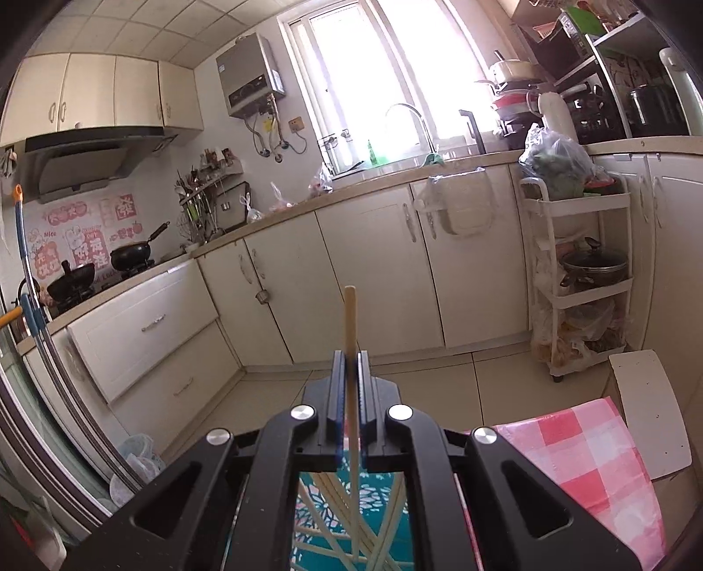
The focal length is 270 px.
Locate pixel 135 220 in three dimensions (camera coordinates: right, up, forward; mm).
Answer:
(-1460, 495, 1346)

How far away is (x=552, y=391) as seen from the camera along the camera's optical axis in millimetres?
706

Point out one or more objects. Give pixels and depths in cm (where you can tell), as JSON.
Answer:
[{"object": "teal basket", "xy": [372, 504]}, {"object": "white trolley", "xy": [580, 280], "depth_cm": 60.4}, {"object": "wooden chopstick", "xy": [350, 316]}]

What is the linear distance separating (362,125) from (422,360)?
1311 millimetres

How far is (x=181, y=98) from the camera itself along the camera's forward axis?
1.24 meters

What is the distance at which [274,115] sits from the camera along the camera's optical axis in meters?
1.32

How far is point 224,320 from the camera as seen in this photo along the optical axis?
4.413ft

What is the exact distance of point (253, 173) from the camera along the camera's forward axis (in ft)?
5.05

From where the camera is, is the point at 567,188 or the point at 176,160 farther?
the point at 176,160

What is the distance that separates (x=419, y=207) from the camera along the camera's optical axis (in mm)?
875

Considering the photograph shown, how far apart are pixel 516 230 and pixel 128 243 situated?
209.7 cm

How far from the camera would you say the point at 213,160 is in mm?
1468

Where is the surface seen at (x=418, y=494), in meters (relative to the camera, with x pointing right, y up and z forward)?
(0.016, -0.047, 0.049)

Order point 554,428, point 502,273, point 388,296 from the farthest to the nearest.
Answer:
point 388,296 > point 502,273 > point 554,428

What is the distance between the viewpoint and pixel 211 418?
1138 mm

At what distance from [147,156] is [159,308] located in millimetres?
1054

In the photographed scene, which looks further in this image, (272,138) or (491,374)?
(272,138)

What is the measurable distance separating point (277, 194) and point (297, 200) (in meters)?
0.24
